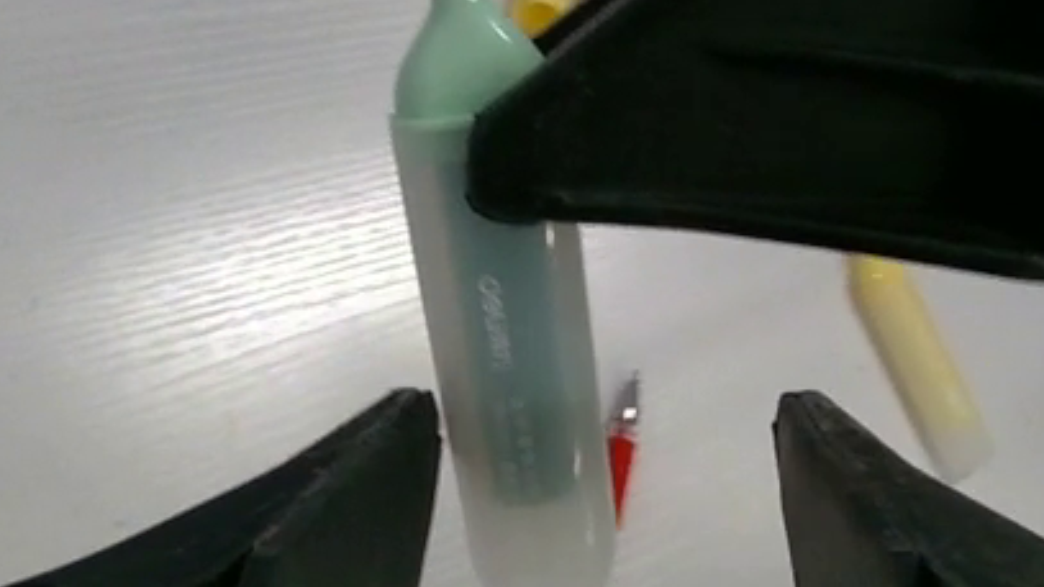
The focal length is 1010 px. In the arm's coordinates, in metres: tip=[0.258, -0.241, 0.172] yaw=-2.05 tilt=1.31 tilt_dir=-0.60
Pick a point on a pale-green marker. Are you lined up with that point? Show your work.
Pale-green marker: pixel (501, 285)
Where the gripper would land, going straight down: (597, 412)
Offset right in the image ≈ -0.020 m
Offset up in the image ≈ 0.012 m
Image right, in the arm's axes = (cos(yaw), sin(yaw)) = (cos(-2.05), sin(-2.05)) = (-0.461, -0.887)
Image up, in the arm's axes = (-sin(yaw), cos(yaw)) = (0.887, -0.461)
Move = offset right × image right + offset up × image up = -0.020 × (-0.461, -0.887) + 0.012 × (0.887, -0.461) = (0.020, 0.012) m
New position = tip + move = (0.258, -0.241) + (0.020, 0.012) = (0.278, -0.229) m
Length of the move = √(0.020² + 0.012²) = 0.023 m
Lined up (within 0.02 m)? 0.023 ≥ 0.02, so no
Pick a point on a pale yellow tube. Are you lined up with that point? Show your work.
Pale yellow tube: pixel (929, 385)
Where the gripper would land, going straight down: (597, 412)
Offset right in the image ≈ 0.198 m
Offset up in the image ≈ 0.075 m
Image right, in the arm's axes = (cos(yaw), sin(yaw)) = (cos(-2.05), sin(-2.05)) = (-0.461, -0.887)
Image up, in the arm's axes = (-sin(yaw), cos(yaw)) = (0.887, -0.461)
Move = offset right × image right + offset up × image up = 0.198 × (-0.461, -0.887) + 0.075 × (0.887, -0.461) = (-0.025, -0.210) m
New position = tip + move = (0.258, -0.241) + (-0.025, -0.210) = (0.233, -0.451) m
Length of the move = √((-0.025)² + (-0.210)²) = 0.211 m
Lined up (within 0.02 m)? 0.211 ≥ 0.02, so no
